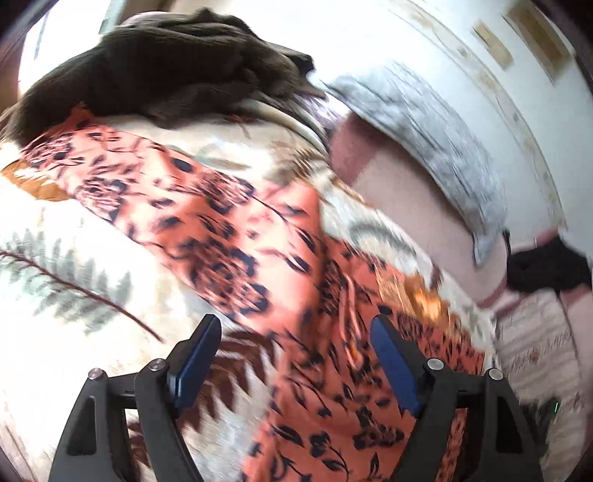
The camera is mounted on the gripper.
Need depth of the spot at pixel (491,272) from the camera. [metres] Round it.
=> In camera coordinates, the spot at pixel (491,272) has a depth of 0.55 m.
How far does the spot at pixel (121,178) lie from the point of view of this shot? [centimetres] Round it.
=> The camera is separated from the spot at pixel (121,178) by 18 cm.
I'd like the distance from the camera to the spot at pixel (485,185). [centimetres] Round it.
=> Along the camera's viewing axis, the spot at pixel (485,185) is 40 cm out.
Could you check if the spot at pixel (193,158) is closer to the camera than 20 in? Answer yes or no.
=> Yes.
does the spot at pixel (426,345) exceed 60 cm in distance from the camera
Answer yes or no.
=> No.
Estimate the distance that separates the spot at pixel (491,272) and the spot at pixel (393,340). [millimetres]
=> The estimated distance from the spot at pixel (393,340) to the spot at pixel (491,272) is 752 mm.
